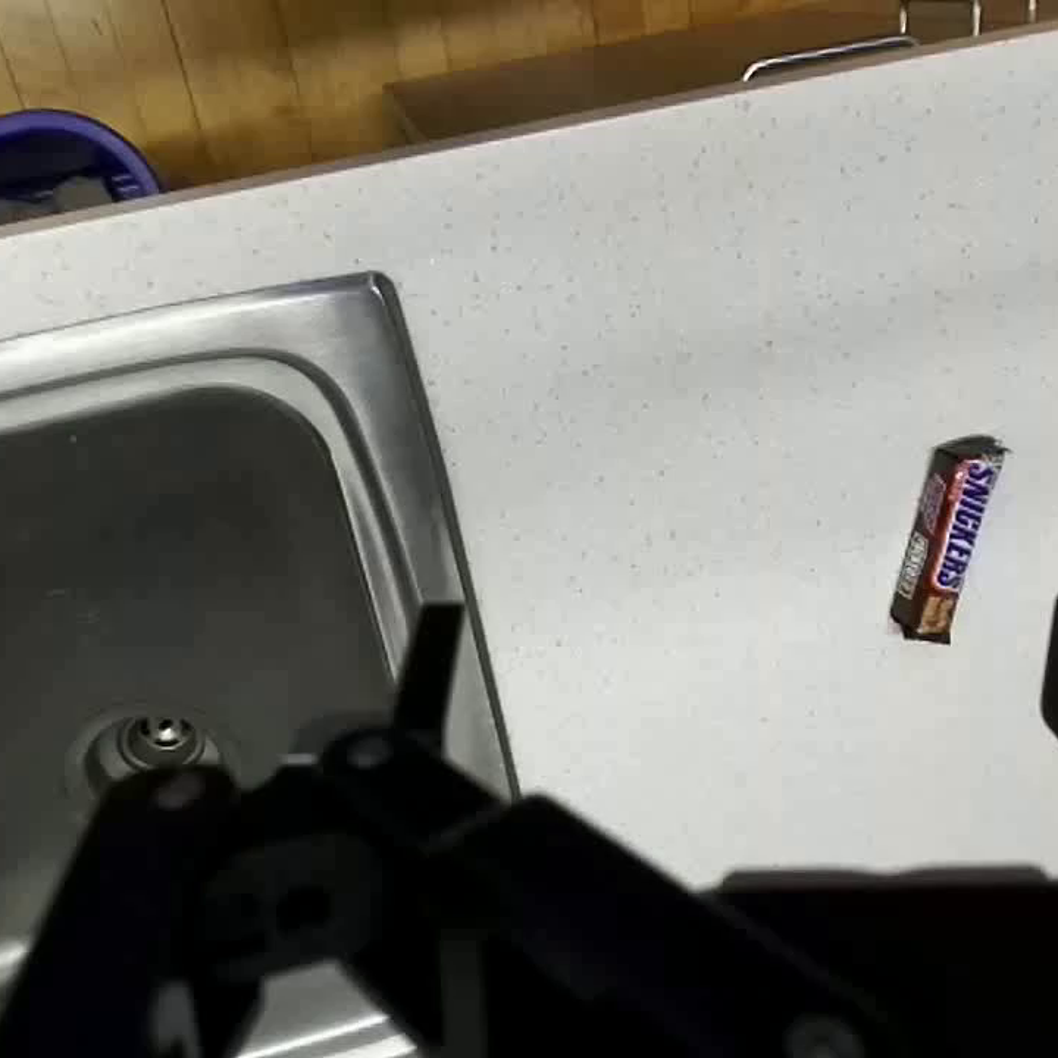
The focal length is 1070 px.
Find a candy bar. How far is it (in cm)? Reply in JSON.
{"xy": [949, 541], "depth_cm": 56.7}
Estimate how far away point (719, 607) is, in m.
0.582
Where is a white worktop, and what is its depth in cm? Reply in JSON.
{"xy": [666, 443], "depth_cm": 53.3}
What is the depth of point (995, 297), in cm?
53.6
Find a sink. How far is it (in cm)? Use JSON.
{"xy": [400, 485], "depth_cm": 51.0}
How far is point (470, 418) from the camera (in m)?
0.506
